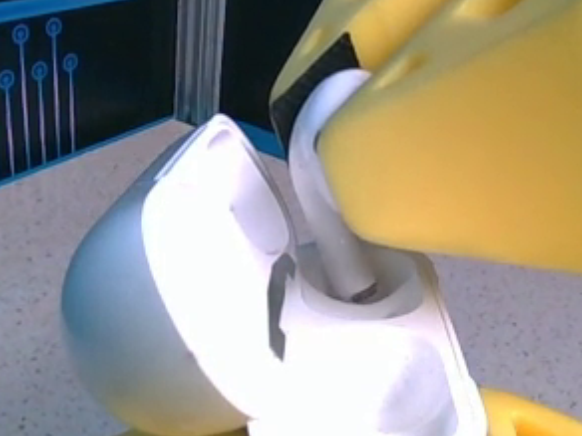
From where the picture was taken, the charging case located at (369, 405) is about 0.073 metres away.
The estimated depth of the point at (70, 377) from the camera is 0.511 metres.
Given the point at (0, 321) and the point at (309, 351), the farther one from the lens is the point at (0, 321).
